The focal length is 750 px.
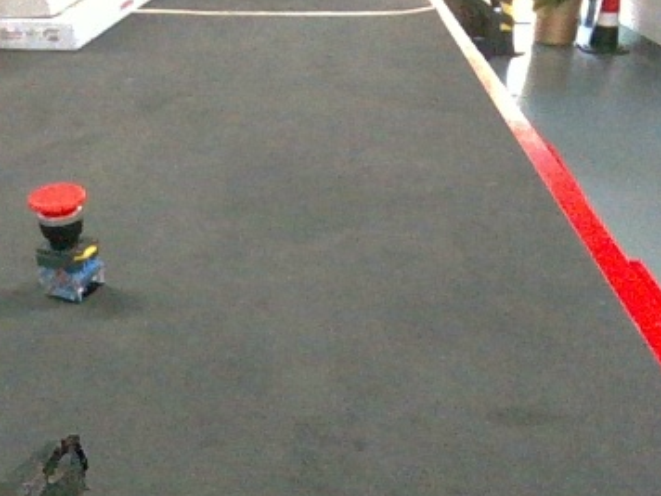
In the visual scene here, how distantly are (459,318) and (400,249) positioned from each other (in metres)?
0.112

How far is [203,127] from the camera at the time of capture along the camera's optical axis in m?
0.890

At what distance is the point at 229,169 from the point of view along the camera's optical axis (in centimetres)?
77.4

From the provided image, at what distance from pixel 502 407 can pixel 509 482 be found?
0.201ft

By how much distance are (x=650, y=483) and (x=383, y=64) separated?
85.5cm

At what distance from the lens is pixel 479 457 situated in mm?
402

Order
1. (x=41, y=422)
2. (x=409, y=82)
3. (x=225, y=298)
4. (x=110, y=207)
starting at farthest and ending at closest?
(x=409, y=82), (x=110, y=207), (x=225, y=298), (x=41, y=422)

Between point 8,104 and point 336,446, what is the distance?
2.418ft

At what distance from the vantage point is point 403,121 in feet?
3.008

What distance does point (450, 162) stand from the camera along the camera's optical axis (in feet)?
2.654

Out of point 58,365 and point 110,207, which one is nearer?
point 58,365

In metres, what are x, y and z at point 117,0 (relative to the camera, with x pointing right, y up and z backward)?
(-0.388, 0.449, -1.374)

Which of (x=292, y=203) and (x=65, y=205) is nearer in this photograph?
(x=65, y=205)

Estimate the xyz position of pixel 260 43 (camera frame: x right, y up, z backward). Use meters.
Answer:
(-0.114, 0.333, -1.239)

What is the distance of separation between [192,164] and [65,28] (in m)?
0.536

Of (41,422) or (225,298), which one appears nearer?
(41,422)

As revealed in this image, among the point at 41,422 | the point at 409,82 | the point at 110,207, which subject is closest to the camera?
the point at 41,422

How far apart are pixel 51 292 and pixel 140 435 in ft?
0.560

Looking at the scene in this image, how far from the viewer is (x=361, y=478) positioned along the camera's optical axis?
387 mm

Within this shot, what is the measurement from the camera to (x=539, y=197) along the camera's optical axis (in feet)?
2.406

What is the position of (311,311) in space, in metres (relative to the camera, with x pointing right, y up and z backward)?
(-0.014, -0.046, -0.533)

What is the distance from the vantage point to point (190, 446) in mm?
403

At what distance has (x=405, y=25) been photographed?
1.378 meters
